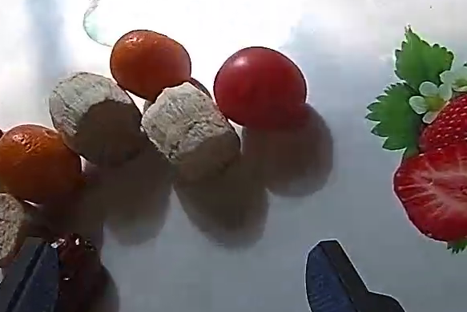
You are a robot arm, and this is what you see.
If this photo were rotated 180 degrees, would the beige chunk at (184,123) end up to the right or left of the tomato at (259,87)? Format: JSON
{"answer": "right"}
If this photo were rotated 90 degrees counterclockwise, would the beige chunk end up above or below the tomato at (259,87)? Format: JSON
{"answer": "below"}
